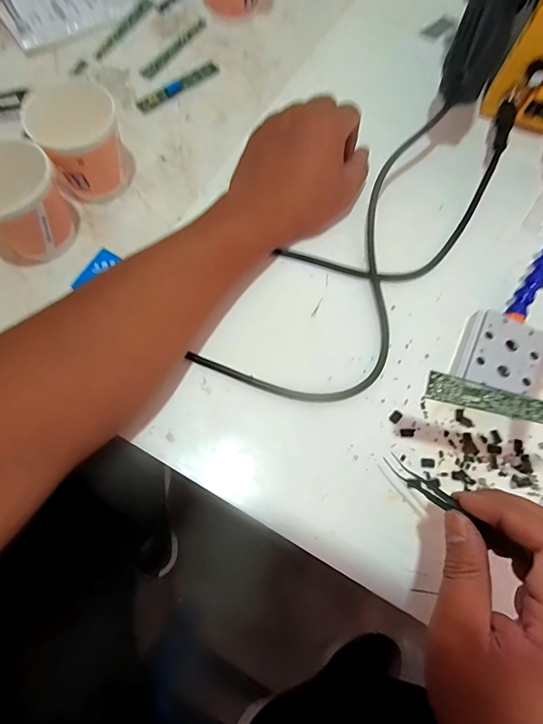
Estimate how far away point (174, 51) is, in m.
0.445
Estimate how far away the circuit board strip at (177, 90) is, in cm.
42.7
